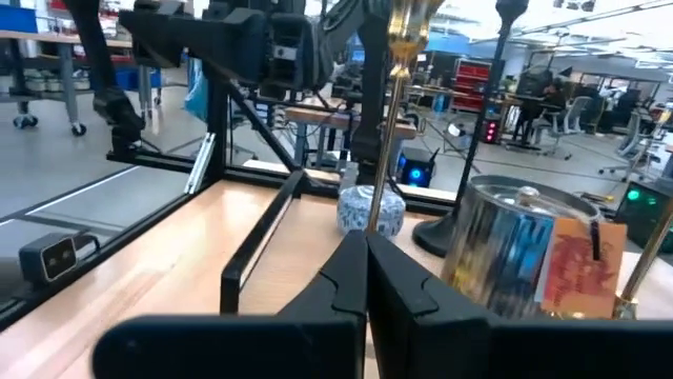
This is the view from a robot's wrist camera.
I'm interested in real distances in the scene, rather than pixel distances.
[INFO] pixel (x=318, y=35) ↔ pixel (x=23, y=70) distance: 420.8 centimetres.
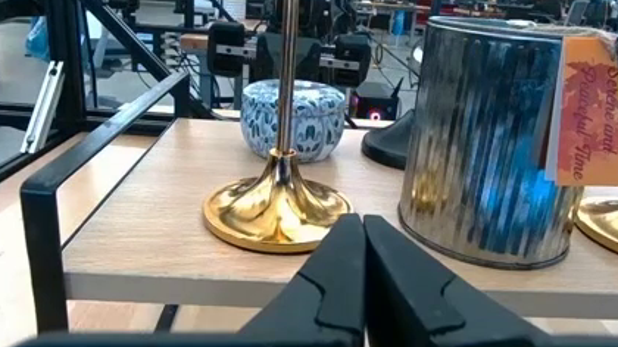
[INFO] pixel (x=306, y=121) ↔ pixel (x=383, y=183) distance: 5.3 centimetres.
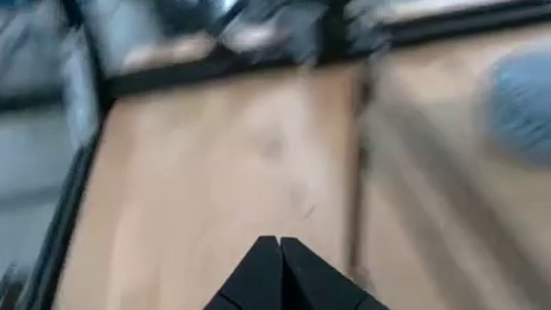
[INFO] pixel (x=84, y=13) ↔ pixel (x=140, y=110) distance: 14.8 centimetres.
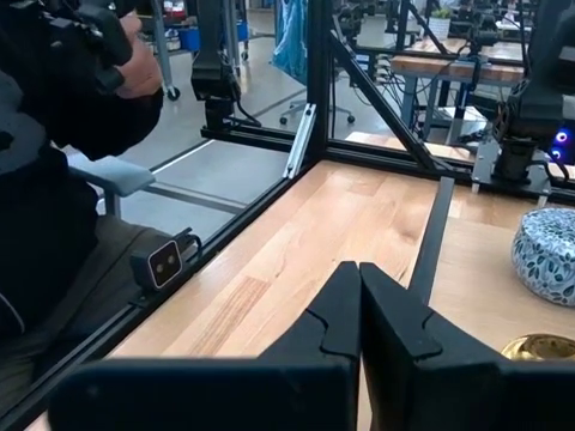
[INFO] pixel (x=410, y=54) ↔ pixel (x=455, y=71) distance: 28.1 centimetres.
